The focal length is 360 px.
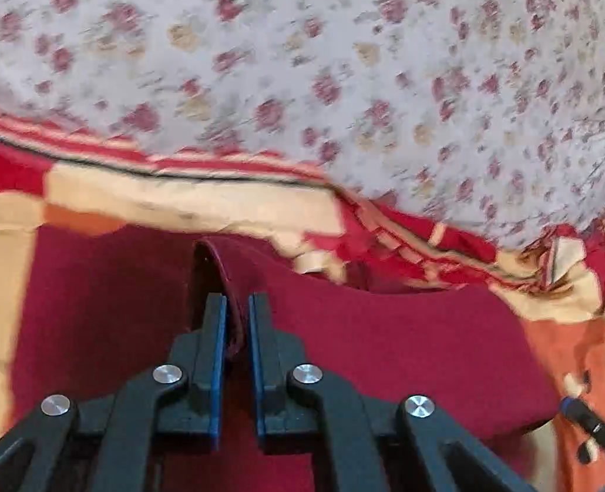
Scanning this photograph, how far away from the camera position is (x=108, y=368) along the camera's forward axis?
143mm

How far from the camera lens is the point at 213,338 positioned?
0.306 ft

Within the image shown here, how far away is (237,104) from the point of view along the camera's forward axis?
0.962 ft

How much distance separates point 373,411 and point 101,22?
0.33m

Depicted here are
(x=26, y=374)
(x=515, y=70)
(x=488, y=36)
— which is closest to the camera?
(x=26, y=374)

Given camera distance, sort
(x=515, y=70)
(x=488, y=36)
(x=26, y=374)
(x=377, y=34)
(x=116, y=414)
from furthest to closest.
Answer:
(x=515, y=70) > (x=488, y=36) > (x=377, y=34) > (x=26, y=374) > (x=116, y=414)

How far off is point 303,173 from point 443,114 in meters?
0.18

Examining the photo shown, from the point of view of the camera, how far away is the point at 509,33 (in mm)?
351

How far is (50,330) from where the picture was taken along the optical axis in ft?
0.47

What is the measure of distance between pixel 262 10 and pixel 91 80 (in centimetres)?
16.3

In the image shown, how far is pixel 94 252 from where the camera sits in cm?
17.3

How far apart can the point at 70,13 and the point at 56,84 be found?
66 mm

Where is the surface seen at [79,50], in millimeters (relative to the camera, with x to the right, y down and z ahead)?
(-184, -165, 229)

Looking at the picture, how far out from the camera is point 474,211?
1.422ft

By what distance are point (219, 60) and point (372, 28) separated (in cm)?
15.4

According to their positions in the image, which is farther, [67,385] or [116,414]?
[67,385]

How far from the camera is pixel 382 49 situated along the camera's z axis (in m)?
0.31

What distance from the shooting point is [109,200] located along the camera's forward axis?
25.7 cm

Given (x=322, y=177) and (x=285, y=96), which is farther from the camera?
(x=322, y=177)

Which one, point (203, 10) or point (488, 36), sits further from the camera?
point (488, 36)

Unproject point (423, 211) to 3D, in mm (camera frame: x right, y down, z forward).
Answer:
(142, -37, 403)

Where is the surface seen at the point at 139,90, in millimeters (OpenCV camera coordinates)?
(-135, -132, 262)

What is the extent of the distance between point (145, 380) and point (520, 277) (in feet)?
1.84
